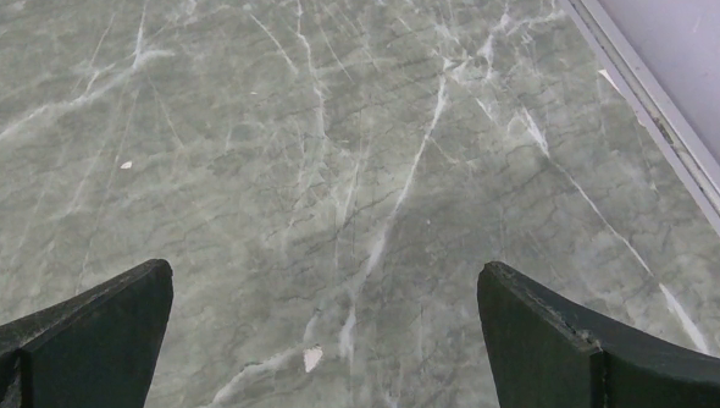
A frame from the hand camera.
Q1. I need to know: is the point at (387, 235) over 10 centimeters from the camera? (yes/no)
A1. yes

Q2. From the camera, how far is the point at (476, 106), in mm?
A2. about 286 millimeters

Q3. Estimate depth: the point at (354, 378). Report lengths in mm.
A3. about 210 millimeters

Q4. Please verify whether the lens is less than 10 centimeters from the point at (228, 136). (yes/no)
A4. no

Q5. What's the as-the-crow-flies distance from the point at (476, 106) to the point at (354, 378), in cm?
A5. about 15.6 centimeters

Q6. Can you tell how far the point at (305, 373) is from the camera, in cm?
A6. about 21.1 centimeters

